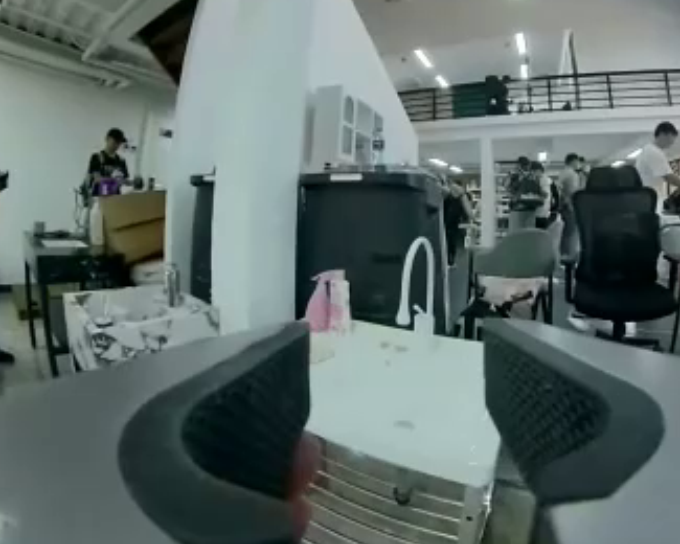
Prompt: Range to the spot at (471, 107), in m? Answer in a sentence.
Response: It's 5.71 m away.

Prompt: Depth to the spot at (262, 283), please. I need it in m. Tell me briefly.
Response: About 1.16 m from the camera.

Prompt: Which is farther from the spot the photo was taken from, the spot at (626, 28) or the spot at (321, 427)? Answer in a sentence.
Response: The spot at (626, 28) is more distant.

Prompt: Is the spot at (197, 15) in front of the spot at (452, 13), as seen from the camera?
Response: yes

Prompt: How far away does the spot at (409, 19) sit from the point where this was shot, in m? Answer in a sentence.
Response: I'd estimate 5.75 m.

